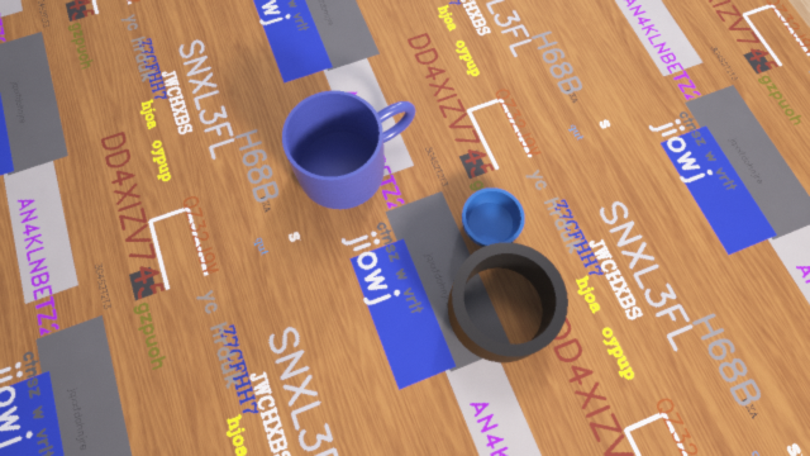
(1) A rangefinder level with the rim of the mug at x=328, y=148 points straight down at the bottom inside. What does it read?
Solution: 6.7 centimeters.
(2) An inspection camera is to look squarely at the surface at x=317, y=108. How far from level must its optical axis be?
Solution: 0 deg.
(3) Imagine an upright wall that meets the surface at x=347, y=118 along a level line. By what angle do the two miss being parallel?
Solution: 1 deg.
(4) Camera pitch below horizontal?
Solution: 71 deg.
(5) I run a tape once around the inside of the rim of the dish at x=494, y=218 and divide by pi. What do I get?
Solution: 5.1 centimeters.
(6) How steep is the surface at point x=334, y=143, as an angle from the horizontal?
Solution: 0 deg.
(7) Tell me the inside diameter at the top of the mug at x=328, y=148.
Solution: 8.1 centimeters.
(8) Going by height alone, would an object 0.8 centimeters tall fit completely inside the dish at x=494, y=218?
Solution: Yes.
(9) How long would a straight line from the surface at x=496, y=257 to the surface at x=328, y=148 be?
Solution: 20.0 centimeters.
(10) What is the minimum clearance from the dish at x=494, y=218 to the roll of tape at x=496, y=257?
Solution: 0.5 centimeters.
